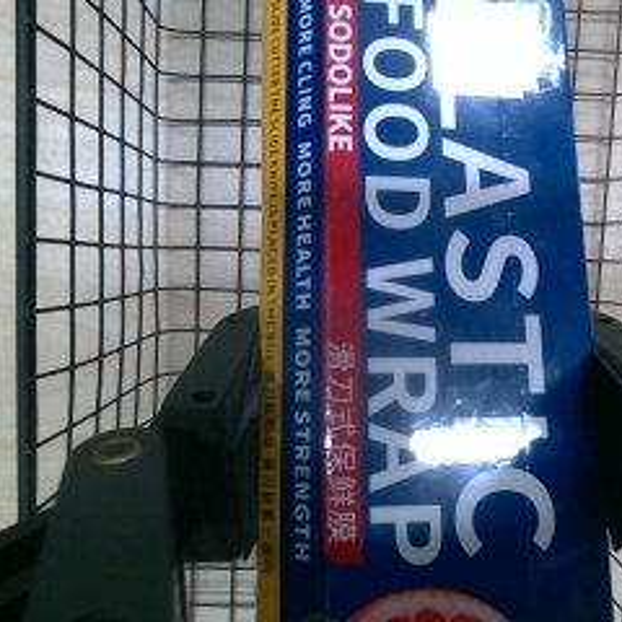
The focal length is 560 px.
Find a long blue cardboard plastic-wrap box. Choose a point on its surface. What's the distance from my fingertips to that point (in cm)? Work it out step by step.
Where the fingertips would meet: pixel (408, 348), depth ~ 11.4 cm
Long blue cardboard plastic-wrap box: pixel (431, 517), depth ~ 6.7 cm
Forward = object depth - fingertip depth = 6.7 - 11.4 = -4.7 cm
Right of the fingertips ~ -0.1 cm
Down from the fingertips ~ 1.7 cm
Total distance = sqrt(forward**2 + right**2 + down**2) = sqrt((-4.7)**2 + (-0.1)**2 + 1.7**2) = 5.0 cm
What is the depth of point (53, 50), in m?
0.168
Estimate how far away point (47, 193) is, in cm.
17.1
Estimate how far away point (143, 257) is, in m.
0.172
